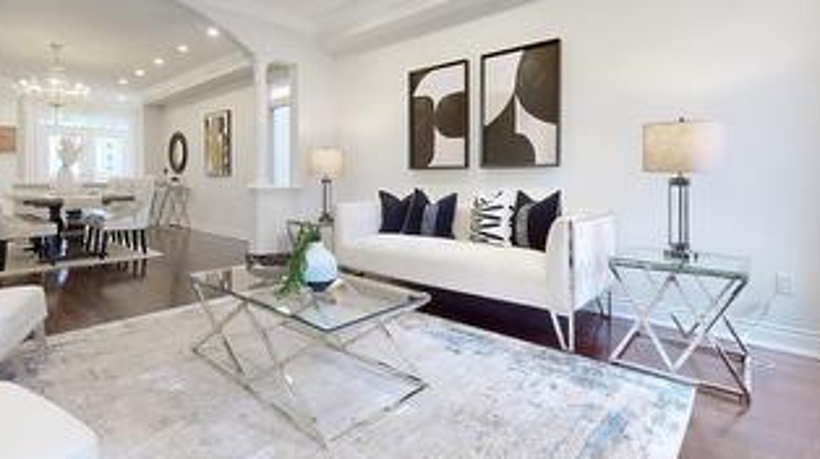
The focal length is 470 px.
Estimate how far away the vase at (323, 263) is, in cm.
233.0
